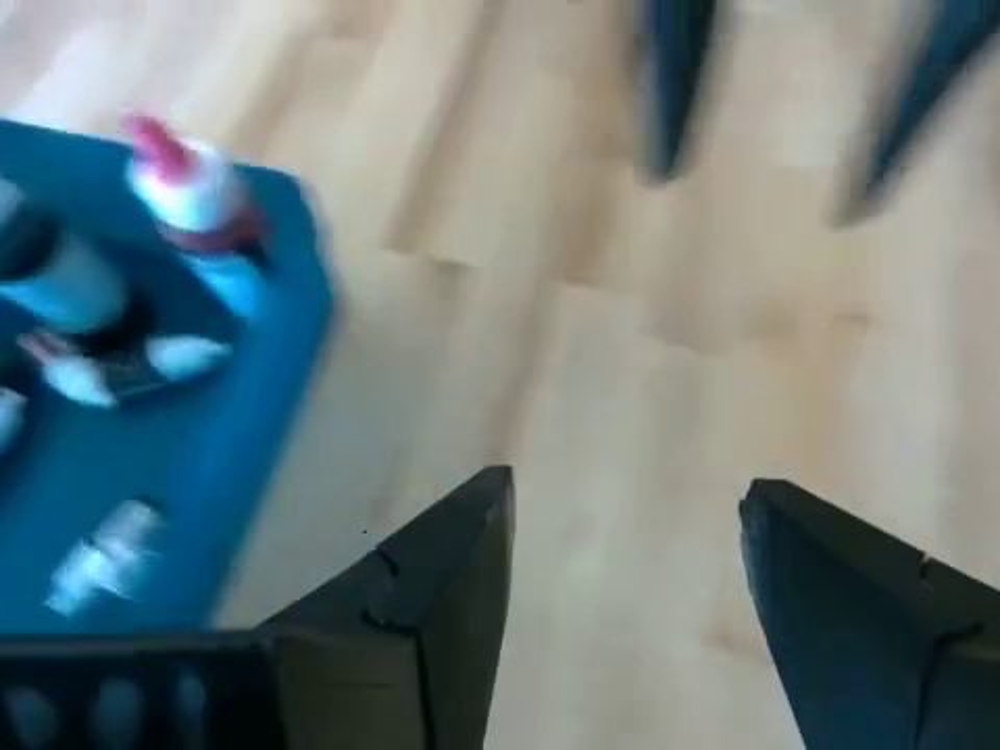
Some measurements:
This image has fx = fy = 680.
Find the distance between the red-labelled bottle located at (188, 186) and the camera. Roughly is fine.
~0.21 metres
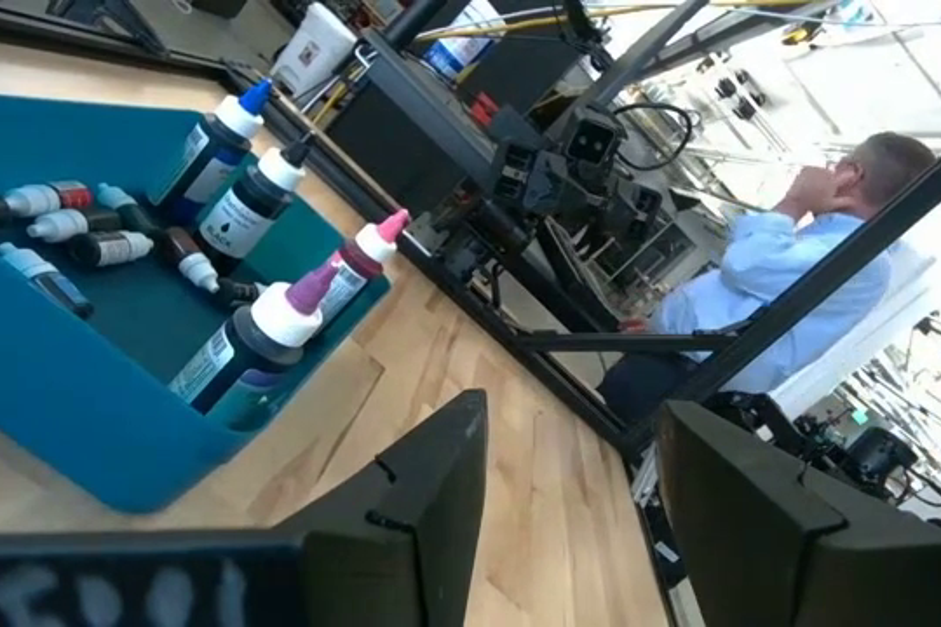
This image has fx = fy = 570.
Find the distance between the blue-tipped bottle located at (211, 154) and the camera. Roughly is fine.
~0.35 metres
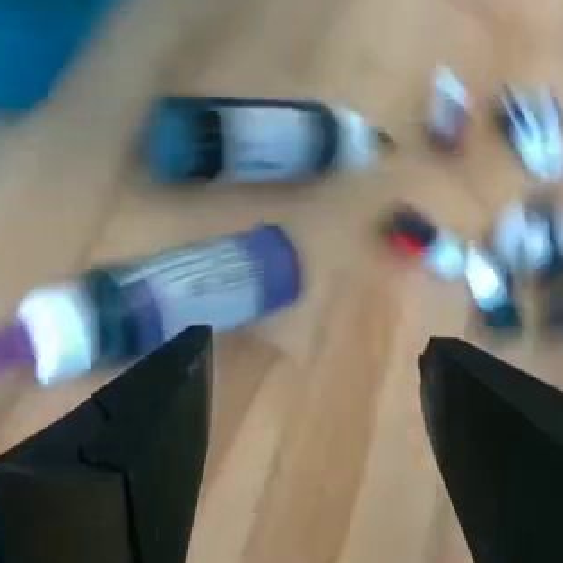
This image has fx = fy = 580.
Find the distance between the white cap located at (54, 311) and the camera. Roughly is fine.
~0.17 metres
